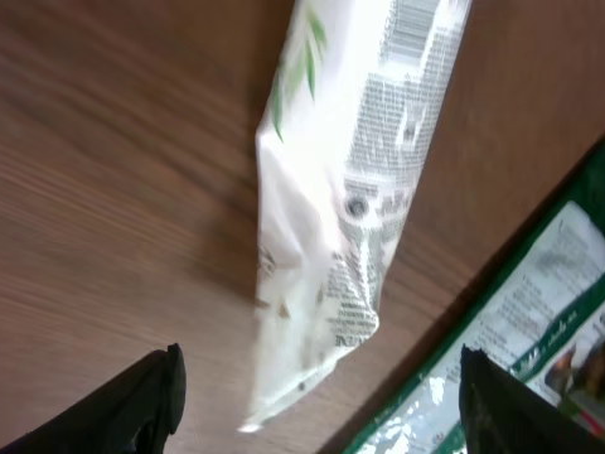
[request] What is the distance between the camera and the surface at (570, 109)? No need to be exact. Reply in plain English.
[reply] Somewhere near 20 centimeters.
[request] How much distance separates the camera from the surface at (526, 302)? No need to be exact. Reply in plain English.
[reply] Estimated at 23 centimeters.
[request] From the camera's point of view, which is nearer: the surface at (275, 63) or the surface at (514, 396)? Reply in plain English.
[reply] The closer one is the surface at (514, 396).
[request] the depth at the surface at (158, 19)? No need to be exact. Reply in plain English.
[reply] Around 13 centimeters.
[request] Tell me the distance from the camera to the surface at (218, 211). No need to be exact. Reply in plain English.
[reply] Roughly 16 centimeters.
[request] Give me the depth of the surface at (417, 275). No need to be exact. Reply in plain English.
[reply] That's 21 centimeters.
